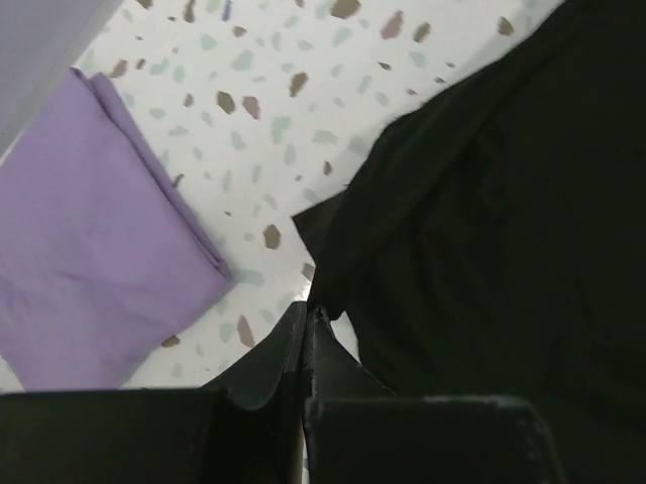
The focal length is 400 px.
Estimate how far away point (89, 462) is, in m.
0.030
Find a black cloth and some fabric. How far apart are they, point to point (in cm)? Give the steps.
Black cloth: at (478, 251), depth ≈ 25.7 cm
Fabric: at (111, 267), depth ≈ 32.4 cm
Gap in the image plane ≈ 27.9 cm
Depth gap = 32.4 - 25.7 = 6.7 cm
Distance = √(gap in the image plane² + depth gap²) = √(27.9² + 6.7²) = 28.7 cm
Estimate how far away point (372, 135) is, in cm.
27.6
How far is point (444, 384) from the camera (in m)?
0.264
